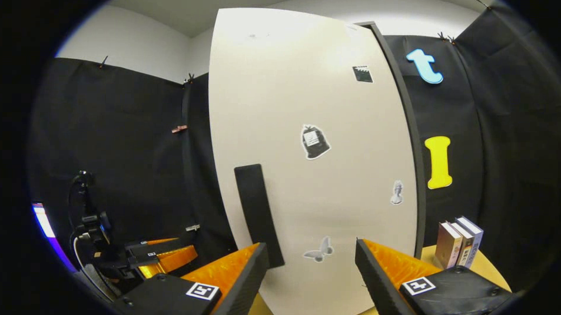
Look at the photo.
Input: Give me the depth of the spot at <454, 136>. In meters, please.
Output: 0.590 meters
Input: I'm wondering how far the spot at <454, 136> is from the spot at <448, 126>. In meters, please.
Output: 0.064 meters
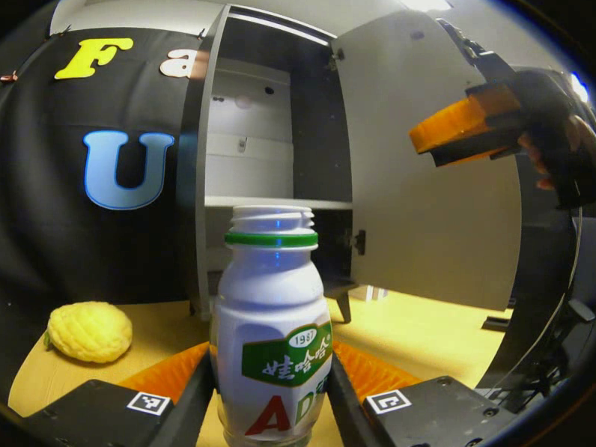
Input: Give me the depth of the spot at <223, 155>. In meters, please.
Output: 0.648 meters
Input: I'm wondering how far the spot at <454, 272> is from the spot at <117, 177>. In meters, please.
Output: 0.902 meters
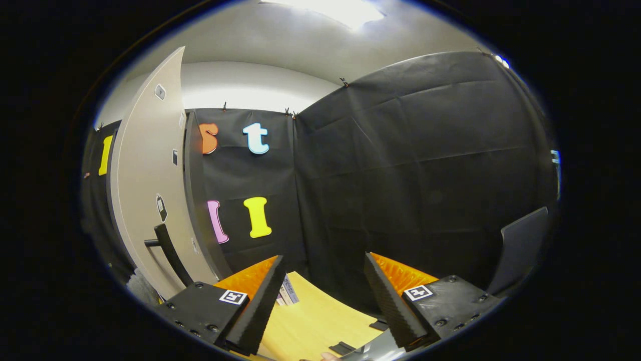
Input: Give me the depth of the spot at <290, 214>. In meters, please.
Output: 1.006 meters
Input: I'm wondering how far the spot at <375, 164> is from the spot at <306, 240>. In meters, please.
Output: 0.721 meters
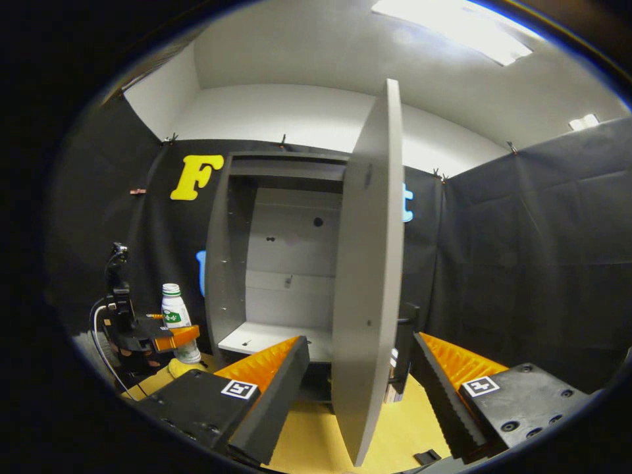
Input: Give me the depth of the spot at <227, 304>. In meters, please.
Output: 0.556 meters
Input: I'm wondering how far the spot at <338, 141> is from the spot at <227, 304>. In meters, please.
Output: 1.179 meters
